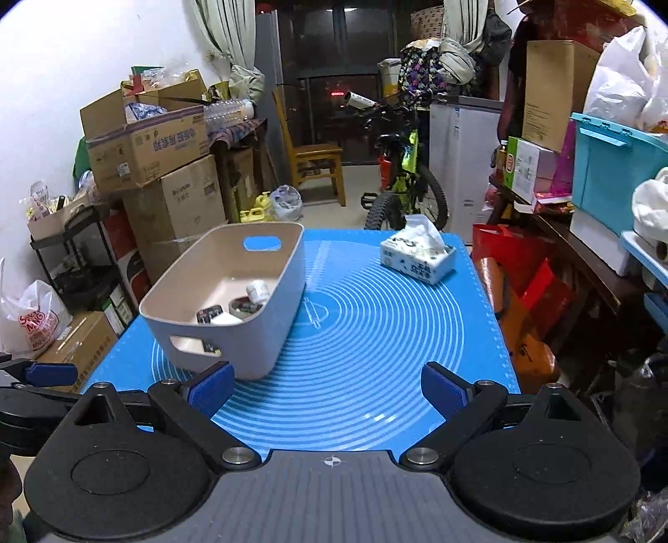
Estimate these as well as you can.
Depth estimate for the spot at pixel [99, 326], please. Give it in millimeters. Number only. 937
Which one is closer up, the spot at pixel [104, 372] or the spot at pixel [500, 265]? spot at pixel [104, 372]
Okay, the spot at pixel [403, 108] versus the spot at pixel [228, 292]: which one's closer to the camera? spot at pixel [228, 292]
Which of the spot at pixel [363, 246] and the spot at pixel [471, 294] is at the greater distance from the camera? spot at pixel [363, 246]
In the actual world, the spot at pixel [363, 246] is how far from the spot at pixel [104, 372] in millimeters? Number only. 620
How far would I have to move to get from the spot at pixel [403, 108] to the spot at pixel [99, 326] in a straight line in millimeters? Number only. 1635
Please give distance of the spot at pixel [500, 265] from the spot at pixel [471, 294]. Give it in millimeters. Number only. 358
